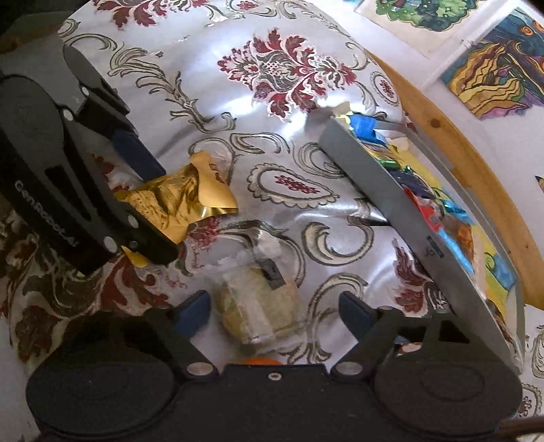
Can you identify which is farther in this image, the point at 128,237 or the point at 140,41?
the point at 140,41

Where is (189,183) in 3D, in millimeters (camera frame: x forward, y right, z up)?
(178, -63, 37)

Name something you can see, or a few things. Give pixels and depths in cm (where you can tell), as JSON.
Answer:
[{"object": "pastry", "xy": [262, 306], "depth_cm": 14.4}, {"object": "gold packet", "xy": [177, 201], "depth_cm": 16.9}, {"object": "orange", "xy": [262, 360]}]

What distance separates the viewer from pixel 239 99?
9.85 inches

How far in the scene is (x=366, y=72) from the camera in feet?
1.065

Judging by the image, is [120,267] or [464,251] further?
[464,251]

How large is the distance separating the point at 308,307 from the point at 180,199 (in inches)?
4.52

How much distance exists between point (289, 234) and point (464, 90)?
1.713ft

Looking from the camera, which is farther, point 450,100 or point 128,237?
point 450,100

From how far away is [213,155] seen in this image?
207 millimetres

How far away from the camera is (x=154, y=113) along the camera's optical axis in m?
0.191

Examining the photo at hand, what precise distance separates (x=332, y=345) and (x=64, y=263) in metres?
0.172

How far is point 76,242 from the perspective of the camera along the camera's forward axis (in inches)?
2.77

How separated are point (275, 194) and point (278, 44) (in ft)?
0.823

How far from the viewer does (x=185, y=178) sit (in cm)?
18.2

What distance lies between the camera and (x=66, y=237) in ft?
0.221

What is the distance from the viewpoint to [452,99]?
15.05 inches

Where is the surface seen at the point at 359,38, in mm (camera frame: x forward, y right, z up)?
(488, 218, 505)
